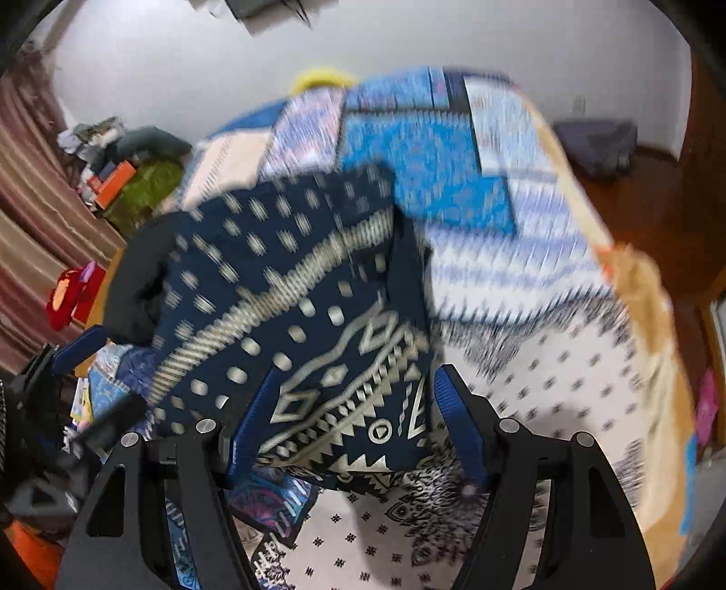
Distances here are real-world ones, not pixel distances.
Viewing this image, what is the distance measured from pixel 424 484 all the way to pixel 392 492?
0.020 meters

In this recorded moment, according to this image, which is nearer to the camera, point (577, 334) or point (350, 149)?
point (577, 334)

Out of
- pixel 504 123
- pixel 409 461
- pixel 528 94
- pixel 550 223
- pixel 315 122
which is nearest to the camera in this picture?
pixel 409 461

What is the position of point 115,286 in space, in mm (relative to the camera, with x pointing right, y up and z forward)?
(-417, 26, 357)

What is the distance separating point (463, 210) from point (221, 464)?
13.32 inches

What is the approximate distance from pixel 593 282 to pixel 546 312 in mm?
52

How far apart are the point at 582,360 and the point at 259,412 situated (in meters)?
0.189

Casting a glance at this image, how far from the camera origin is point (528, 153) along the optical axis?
334 mm

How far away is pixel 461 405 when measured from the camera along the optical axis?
0.282 ft

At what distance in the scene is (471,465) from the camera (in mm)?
68

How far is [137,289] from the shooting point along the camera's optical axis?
0.308m

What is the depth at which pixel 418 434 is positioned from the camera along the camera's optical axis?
0.145 metres

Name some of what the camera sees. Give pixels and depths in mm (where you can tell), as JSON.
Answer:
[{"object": "quilt", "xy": [545, 354], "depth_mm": 154}, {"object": "navy cloth", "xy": [291, 318]}]

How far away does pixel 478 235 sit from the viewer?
277 millimetres

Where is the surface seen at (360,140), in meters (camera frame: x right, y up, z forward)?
(0.011, 0.278, 0.430)

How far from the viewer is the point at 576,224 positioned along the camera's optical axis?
0.247 m

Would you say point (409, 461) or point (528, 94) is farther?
point (528, 94)

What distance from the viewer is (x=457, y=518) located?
11.1 centimetres
